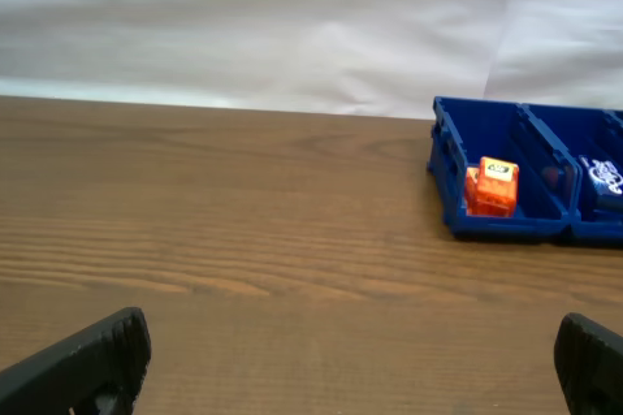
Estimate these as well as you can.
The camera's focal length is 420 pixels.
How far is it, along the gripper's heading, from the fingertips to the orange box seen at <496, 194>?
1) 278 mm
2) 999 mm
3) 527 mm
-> 1
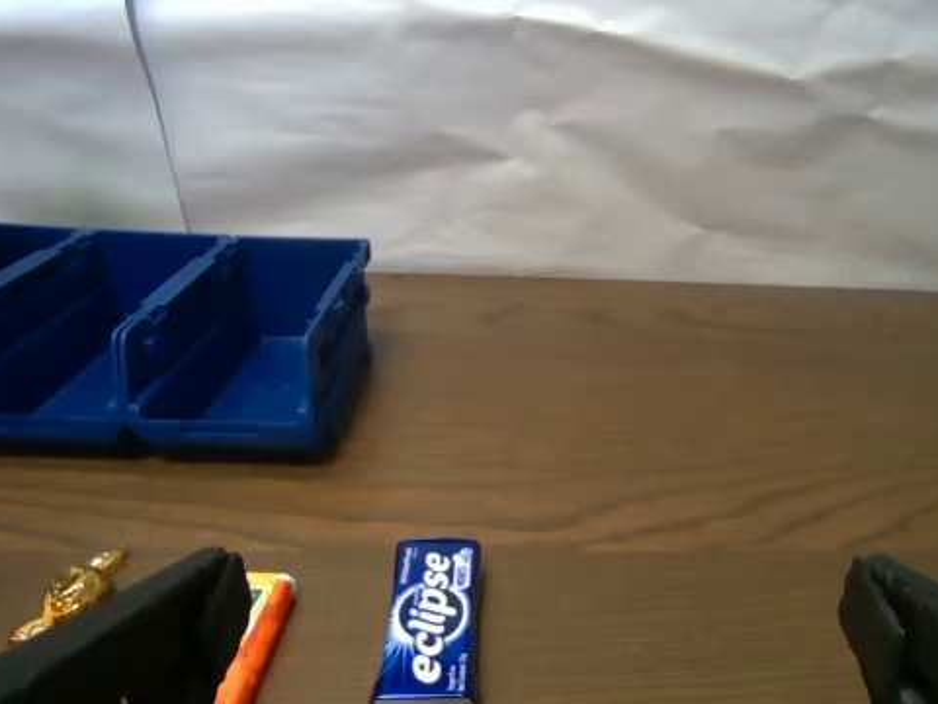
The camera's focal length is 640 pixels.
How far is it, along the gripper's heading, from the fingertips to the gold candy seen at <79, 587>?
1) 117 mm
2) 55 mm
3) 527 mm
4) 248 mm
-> 1
